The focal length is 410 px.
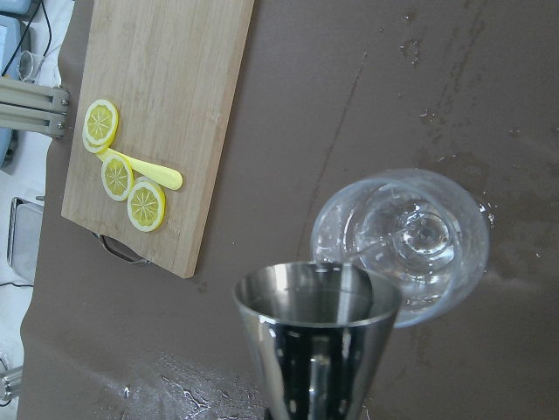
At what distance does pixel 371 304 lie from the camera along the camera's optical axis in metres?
0.17

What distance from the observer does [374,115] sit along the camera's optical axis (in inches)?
14.31

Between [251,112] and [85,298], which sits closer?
[251,112]

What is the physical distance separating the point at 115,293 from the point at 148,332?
7.4cm

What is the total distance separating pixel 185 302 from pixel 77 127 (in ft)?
0.92

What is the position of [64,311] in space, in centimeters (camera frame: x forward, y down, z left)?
(60.5, 14.7, 32.2)

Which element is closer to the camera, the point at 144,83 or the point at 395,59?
the point at 395,59

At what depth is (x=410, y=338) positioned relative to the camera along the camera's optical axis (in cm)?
35.6

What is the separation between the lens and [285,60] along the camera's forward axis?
0.41 meters

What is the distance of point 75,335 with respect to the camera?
23.38 inches

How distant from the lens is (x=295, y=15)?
398 millimetres

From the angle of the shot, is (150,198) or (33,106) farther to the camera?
(33,106)

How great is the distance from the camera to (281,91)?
0.41 metres

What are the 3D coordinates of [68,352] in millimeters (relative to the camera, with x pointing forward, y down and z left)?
(603, 208, 315)

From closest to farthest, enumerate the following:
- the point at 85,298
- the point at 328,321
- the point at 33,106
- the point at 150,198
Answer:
the point at 328,321, the point at 150,198, the point at 33,106, the point at 85,298

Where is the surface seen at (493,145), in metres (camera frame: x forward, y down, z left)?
(0.318, -0.052, -0.167)

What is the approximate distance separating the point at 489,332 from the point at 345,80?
24.8cm

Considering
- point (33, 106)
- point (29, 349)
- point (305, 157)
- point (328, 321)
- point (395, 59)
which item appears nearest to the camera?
point (328, 321)

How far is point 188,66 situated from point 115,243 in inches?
9.81

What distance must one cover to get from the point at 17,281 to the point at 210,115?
0.69m

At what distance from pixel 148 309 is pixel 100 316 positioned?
0.10 meters

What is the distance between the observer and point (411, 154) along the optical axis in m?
0.35

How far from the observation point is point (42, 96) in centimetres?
54.0
